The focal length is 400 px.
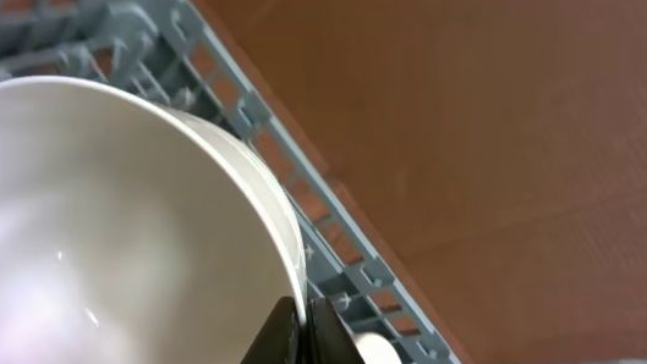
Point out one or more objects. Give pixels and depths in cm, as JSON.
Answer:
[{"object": "white bowl", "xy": [98, 237], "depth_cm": 14.9}]

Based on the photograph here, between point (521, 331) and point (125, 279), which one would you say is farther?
point (521, 331)

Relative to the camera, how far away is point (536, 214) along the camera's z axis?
1.484 ft

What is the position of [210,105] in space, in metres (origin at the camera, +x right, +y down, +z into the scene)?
(-0.106, -0.072, 0.367)

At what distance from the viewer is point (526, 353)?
555 mm

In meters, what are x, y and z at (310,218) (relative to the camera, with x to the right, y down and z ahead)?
(-0.013, 0.034, 0.381)

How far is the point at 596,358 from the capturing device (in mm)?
512

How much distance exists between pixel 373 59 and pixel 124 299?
1.224ft

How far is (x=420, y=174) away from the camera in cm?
49.2

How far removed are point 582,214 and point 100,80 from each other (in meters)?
0.492

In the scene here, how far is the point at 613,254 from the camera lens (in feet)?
1.435

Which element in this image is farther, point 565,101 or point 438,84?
point 438,84

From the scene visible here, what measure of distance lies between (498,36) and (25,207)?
39.6 centimetres

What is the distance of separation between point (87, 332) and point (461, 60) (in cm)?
39.2

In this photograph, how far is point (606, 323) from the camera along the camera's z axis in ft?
1.580

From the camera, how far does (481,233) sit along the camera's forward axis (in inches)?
19.48

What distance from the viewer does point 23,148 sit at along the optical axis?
124 millimetres

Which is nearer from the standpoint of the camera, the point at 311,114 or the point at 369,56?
the point at 369,56
